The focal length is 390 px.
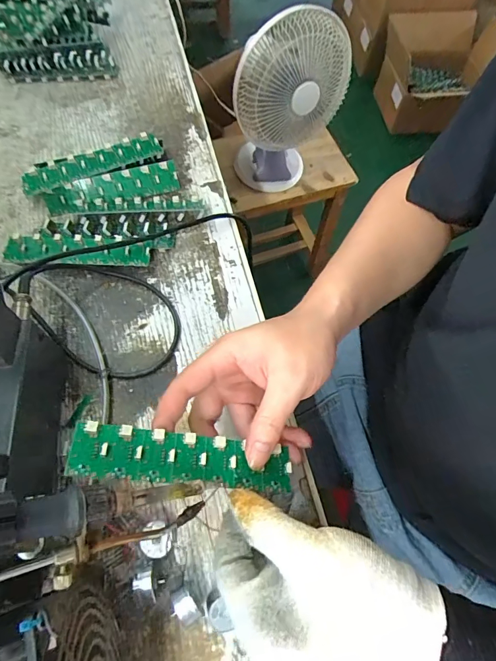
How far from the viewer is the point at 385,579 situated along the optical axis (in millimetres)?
189

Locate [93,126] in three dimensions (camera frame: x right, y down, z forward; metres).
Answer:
(-0.184, -0.242, 0.464)

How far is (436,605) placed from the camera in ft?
0.613

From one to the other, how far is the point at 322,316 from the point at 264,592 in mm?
170

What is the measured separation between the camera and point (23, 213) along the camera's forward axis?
408mm

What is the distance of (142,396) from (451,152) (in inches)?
13.07

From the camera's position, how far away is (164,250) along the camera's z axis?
393 millimetres

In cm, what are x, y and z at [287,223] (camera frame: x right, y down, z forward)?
(11.5, -31.1, 114.2)

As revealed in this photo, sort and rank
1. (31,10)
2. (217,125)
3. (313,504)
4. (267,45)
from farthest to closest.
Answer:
(217,125)
(267,45)
(31,10)
(313,504)

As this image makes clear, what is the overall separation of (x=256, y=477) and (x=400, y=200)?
0.281 m

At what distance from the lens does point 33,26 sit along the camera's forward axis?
478 mm

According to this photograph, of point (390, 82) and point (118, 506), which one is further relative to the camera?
point (390, 82)

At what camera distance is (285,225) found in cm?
113.9

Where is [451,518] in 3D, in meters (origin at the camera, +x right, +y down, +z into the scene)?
(0.184, 0.170, 0.353)

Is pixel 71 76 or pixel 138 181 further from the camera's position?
pixel 71 76

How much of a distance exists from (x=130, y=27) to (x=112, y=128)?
0.196 m

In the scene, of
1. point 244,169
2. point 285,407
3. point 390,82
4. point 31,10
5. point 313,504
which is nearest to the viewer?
point 285,407

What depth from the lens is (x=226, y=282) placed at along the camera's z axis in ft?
1.254

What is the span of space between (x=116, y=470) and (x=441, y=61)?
1.675 m

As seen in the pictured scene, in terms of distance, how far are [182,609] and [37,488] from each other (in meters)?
0.140

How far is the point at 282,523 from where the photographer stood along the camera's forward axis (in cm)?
20.8

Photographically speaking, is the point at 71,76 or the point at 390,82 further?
the point at 390,82

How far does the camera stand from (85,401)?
32.8 centimetres
